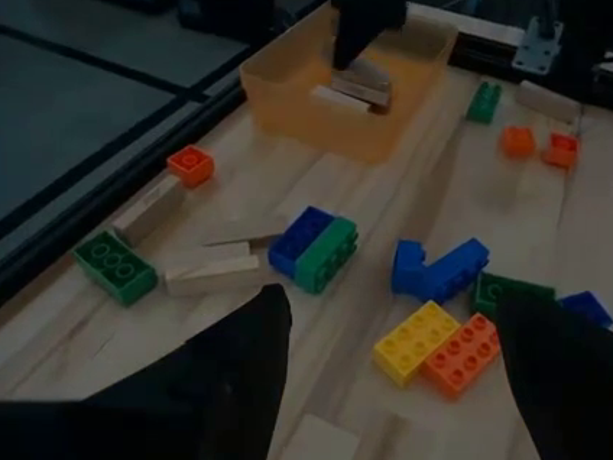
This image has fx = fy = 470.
**Question:** If a laser pointer's dot moved from the green brick located at [112, 263] to the yellow brick located at [419, 334] on a screen displaying this picture, would it travel right or left? Return JSON.
**Answer:** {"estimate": "right"}

**Question:** In a mirror-image copy of this photo, is the green brick located at [112, 263] to the right or left of the yellow brick located at [419, 334]? Return JSON.
**Answer:** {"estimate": "right"}

**Question:** If the gripper is at the image centre, which way, right or left, must it move in the image to get away from the small block located at [191, 167]? Return JSON.
**Answer:** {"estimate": "right"}

**Question:** Scanning this image left to right, as in English, would you reach the small block located at [191, 167] after or before the centre? Return JSON.
**Answer:** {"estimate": "before"}

